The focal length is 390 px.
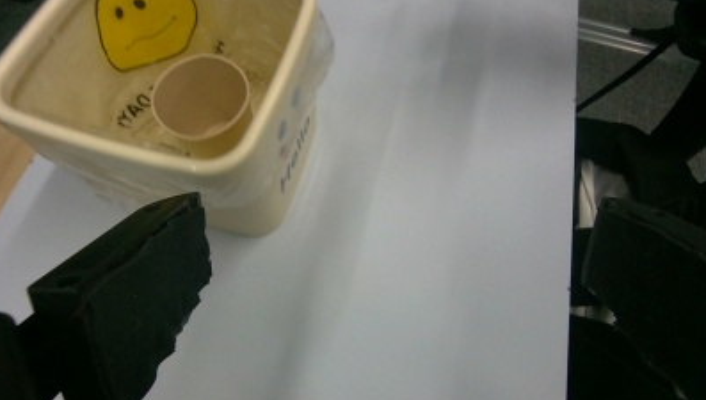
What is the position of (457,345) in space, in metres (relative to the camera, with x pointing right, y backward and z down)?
(0.085, -0.311, 0.118)

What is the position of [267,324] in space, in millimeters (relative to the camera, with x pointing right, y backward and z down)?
(-69, -315, 101)

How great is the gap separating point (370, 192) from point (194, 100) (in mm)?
172

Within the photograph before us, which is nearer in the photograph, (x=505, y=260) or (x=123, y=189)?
(x=123, y=189)

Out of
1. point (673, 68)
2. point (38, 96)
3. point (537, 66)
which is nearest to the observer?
point (38, 96)

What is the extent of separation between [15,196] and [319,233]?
0.278 metres

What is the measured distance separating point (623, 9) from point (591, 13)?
13.1cm

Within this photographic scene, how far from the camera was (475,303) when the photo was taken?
12.75 inches

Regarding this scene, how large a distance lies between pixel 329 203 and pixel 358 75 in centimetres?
14.8

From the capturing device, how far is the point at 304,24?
239 millimetres

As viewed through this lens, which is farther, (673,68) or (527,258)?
(673,68)

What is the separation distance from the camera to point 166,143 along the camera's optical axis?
340 millimetres

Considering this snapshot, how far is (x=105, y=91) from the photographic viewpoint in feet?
0.971

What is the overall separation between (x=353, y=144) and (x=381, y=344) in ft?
0.601

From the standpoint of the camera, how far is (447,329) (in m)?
0.315

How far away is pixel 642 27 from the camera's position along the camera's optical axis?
1.399 metres

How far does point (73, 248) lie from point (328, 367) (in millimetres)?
241

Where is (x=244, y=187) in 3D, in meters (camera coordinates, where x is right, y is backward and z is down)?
(-0.066, -0.237, -0.008)

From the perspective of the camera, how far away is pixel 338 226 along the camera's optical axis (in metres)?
0.346

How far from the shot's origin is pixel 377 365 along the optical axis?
1.000 ft

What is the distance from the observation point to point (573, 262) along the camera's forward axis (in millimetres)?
350

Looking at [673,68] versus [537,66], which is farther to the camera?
[673,68]

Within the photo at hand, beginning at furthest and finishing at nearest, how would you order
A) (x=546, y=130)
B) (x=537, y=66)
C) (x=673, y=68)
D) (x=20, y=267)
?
(x=673, y=68), (x=537, y=66), (x=546, y=130), (x=20, y=267)
